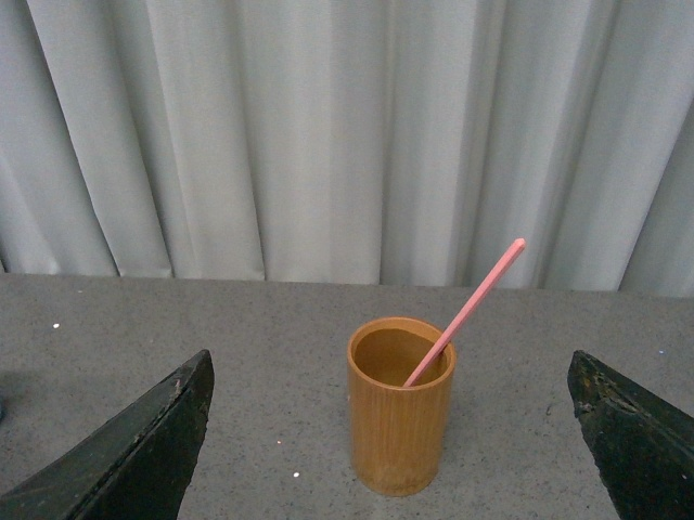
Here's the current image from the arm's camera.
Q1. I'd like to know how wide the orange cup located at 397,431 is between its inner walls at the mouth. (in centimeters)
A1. 7.8 cm.

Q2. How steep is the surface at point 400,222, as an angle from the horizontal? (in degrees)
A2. 89 deg.

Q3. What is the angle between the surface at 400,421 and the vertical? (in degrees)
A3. 0 deg.

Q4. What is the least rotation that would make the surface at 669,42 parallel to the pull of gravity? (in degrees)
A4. 0 deg.

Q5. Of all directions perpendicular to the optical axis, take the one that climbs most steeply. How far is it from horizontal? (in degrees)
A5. 59 deg.

